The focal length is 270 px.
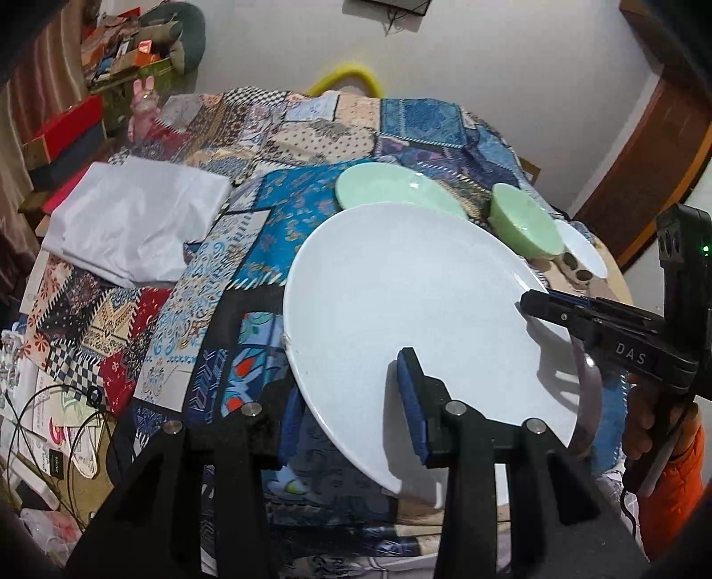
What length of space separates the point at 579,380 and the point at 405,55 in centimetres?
162.2

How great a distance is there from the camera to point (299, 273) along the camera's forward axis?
0.395ft

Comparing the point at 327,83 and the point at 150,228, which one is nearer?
the point at 150,228

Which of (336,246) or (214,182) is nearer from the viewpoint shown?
(336,246)

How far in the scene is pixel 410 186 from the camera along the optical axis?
1.266ft

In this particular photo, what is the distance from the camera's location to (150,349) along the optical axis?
23.5 cm

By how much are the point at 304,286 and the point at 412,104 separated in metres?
0.845

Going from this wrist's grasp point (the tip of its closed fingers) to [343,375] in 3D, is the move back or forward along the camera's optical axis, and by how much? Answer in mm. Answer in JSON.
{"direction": "back", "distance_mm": 23}

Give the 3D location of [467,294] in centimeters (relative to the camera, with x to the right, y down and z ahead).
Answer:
(7.2, 0.4, 16.8)

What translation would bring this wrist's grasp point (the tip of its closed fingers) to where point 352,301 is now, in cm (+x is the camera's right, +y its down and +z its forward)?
(-0.2, -2.8, 0.2)

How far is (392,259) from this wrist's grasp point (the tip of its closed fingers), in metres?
0.061

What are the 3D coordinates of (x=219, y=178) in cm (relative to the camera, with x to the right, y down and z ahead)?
(-27.7, -22.0, 46.8)

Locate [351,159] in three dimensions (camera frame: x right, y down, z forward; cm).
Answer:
(-1.2, -27.2, 53.6)

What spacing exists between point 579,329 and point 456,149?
2.264 feet

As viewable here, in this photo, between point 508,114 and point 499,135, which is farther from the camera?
point 508,114

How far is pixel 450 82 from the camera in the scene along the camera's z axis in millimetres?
1183

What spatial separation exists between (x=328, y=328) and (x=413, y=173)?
0.354 meters

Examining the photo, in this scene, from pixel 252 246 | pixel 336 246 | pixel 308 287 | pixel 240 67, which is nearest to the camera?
pixel 308 287

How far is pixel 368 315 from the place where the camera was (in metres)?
0.133

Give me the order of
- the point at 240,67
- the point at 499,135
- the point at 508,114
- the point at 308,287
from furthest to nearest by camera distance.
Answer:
the point at 508,114, the point at 240,67, the point at 499,135, the point at 308,287

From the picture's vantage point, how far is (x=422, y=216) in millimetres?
178

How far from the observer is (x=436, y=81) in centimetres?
118.8

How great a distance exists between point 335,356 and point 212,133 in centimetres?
87.6

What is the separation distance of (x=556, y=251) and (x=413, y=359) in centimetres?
35.6

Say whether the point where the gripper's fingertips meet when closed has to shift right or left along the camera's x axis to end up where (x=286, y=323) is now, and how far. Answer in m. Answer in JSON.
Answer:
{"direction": "left", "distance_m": 0.028}

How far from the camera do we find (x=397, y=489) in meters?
0.078

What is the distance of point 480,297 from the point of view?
169mm
